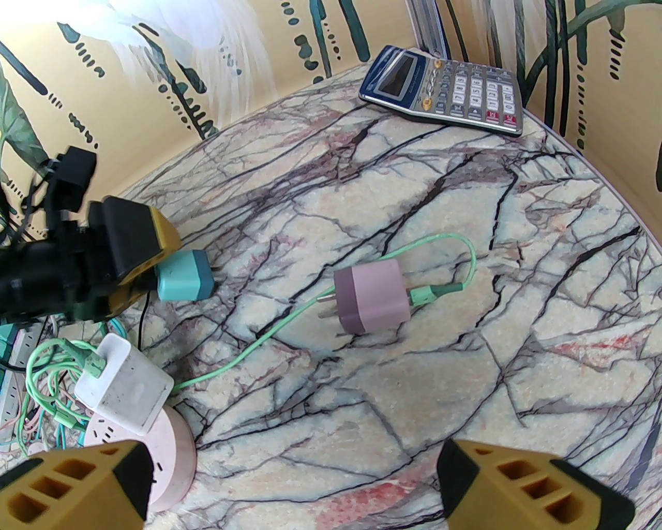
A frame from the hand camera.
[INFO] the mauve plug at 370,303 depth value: 215 millimeters.
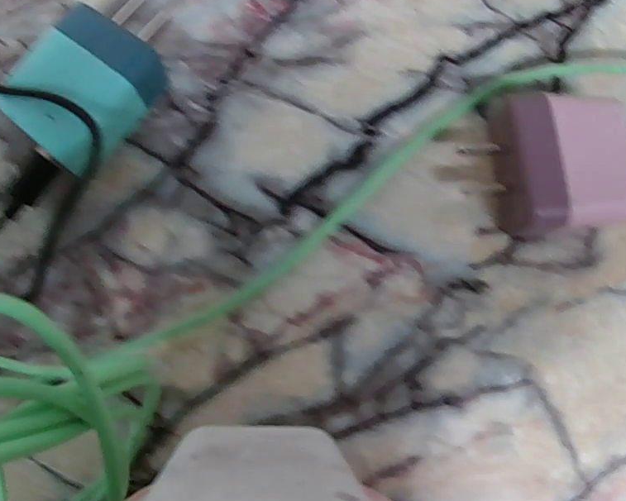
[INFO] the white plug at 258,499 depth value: 62 millimeters.
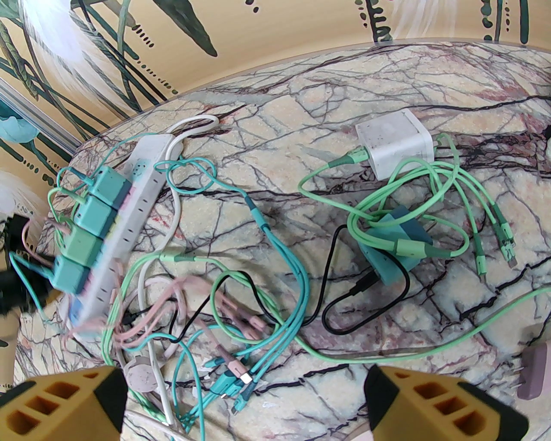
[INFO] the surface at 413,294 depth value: 183 millimeters.
